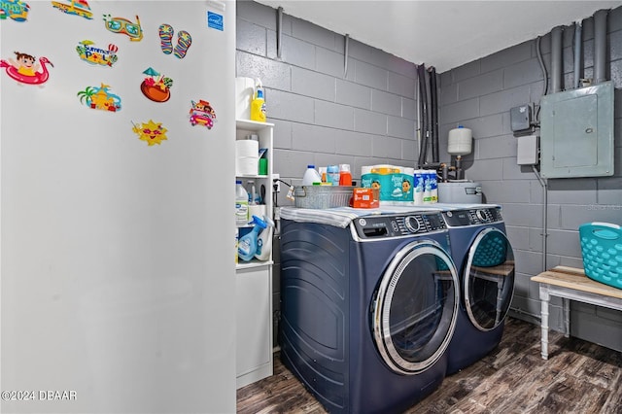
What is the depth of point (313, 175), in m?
1.99
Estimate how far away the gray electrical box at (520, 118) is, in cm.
256.2
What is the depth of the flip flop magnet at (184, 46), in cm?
87.8
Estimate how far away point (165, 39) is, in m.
0.85
